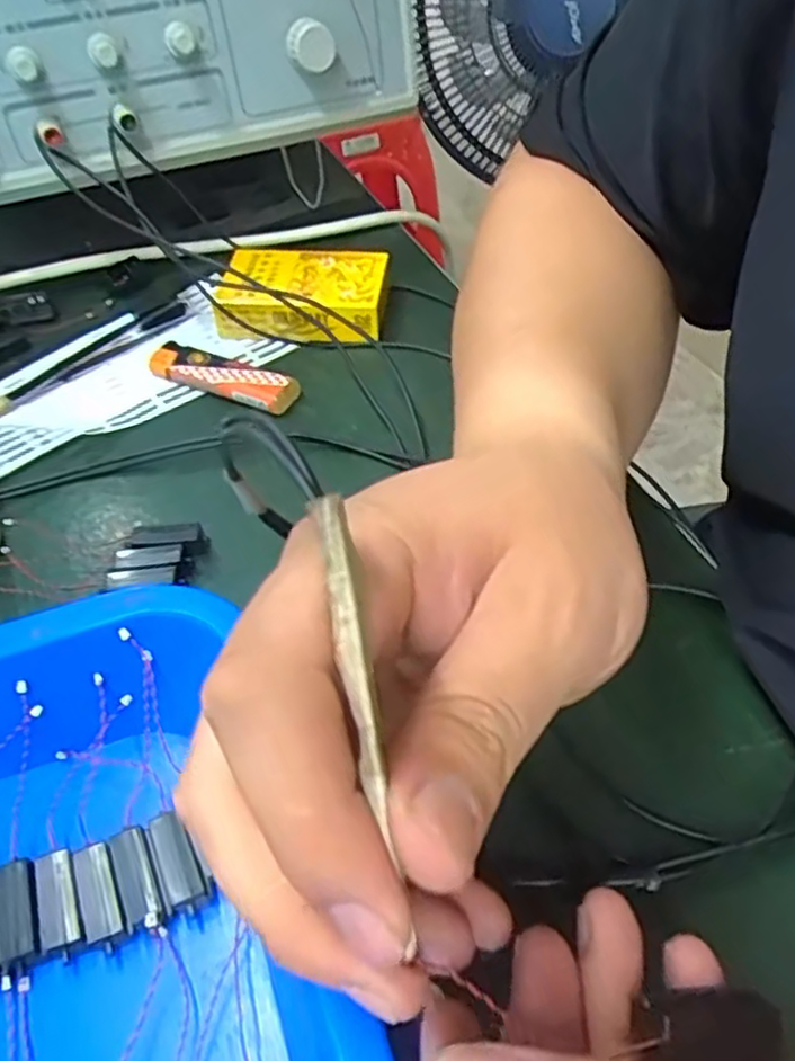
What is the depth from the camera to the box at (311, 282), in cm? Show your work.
Opposite edges: (211, 293), (386, 293)
Real span across the line of sight ~ 9.6 cm
Span in the image = 386 - 211 = 175 px
Focal length ~ 770 px
Depth = focal length * real span / span in the image = 770 * 9.6 / 175 = 42.2 cm
